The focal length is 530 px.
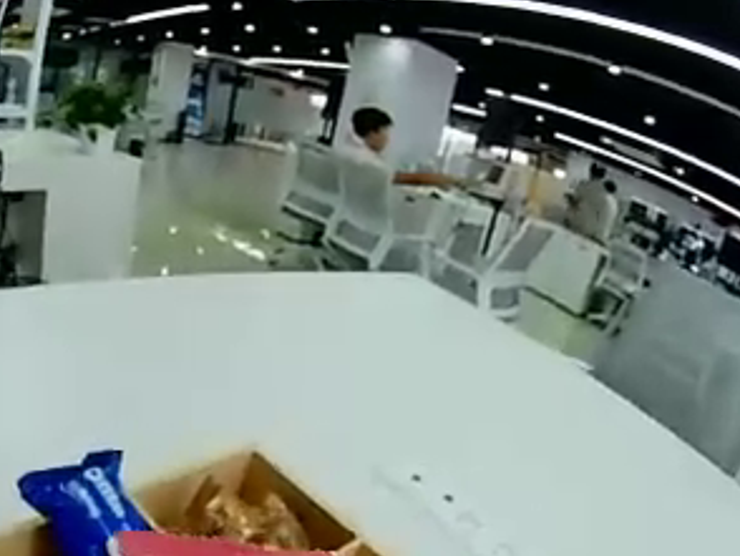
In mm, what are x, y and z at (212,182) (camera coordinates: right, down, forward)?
(-1389, -911, 4692)

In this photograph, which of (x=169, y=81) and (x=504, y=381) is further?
(x=169, y=81)

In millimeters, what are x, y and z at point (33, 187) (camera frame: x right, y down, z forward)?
(-1173, -389, 1637)

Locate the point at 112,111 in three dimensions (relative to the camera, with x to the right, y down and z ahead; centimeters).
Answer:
(-93.6, -69.0, 182.1)

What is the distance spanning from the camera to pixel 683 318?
107.2cm

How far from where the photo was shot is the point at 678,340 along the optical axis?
1056 millimetres

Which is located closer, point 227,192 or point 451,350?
point 451,350

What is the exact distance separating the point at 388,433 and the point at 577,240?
4.937m

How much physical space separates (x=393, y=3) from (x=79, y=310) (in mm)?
5320

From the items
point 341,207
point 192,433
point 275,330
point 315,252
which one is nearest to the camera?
point 192,433

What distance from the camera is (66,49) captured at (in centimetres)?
473.7

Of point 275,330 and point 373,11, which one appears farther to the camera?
point 373,11

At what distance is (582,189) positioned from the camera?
509.6 centimetres

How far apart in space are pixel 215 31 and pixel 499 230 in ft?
12.494

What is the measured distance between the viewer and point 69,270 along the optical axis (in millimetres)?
1839

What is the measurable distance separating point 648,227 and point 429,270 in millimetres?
3857

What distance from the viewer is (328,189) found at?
318.5 centimetres

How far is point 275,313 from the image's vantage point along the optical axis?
69.6 centimetres

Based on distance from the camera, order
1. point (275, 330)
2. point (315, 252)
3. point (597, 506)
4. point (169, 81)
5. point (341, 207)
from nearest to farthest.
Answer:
1. point (597, 506)
2. point (275, 330)
3. point (341, 207)
4. point (315, 252)
5. point (169, 81)

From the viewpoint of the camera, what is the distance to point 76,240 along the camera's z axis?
1.812 metres

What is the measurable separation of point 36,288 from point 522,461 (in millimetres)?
604

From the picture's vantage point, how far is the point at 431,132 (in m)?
5.598

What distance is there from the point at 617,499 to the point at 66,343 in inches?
24.06
